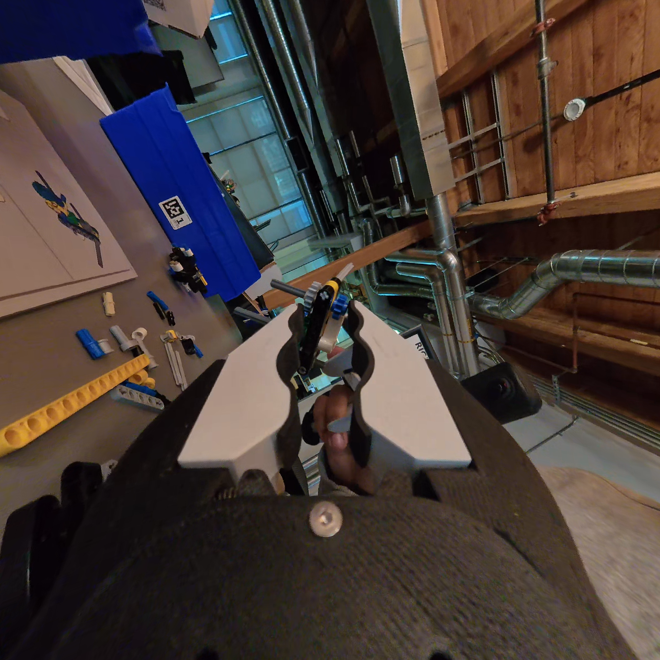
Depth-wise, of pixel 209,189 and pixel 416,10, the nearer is pixel 209,189.
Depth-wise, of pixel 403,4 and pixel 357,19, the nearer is pixel 403,4.
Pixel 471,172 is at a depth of 2.81 m.
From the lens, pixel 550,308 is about 2.87 m away.
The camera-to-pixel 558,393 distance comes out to 2.53 m.
